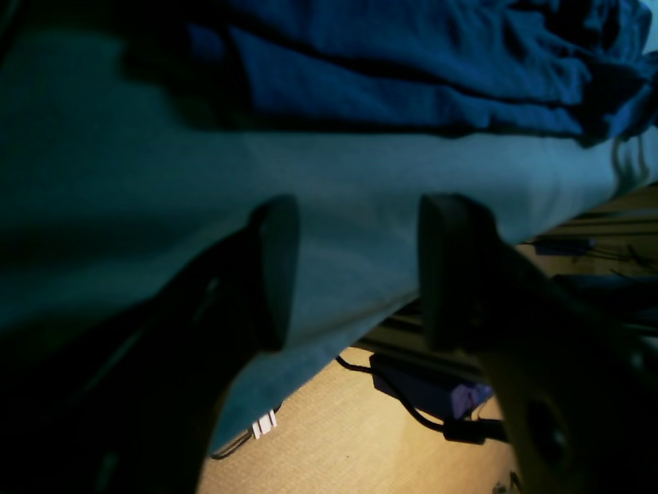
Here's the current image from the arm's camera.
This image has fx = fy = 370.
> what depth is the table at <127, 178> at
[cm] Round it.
approx. 12 cm
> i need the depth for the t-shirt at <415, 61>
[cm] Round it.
approx. 18 cm
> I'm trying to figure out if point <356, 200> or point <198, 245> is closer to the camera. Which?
point <198, 245>
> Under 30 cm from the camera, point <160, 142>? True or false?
true
